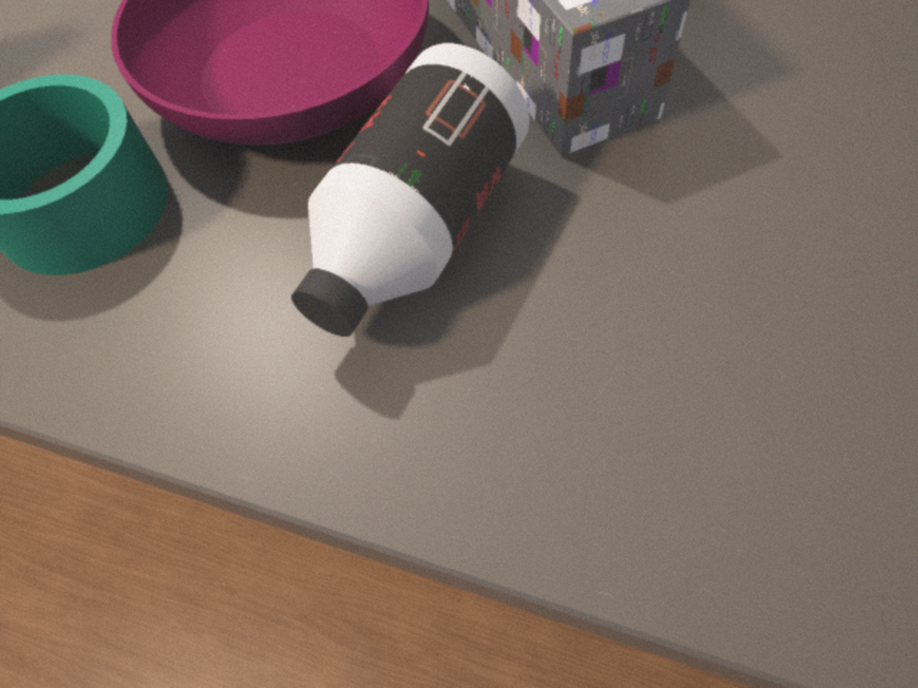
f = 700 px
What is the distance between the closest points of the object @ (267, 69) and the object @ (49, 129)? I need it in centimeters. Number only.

0.8

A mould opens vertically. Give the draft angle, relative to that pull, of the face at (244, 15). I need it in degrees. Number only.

60

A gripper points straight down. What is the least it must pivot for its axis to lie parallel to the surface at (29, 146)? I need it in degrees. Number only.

0

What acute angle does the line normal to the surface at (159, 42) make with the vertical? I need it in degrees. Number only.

49

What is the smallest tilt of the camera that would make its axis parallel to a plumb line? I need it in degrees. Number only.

30

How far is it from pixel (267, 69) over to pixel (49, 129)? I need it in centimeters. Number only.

12.3

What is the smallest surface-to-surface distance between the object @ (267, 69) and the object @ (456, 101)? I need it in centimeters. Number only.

0.7

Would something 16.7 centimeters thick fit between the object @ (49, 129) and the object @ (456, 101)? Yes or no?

No.

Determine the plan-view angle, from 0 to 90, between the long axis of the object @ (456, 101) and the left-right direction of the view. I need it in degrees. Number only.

63

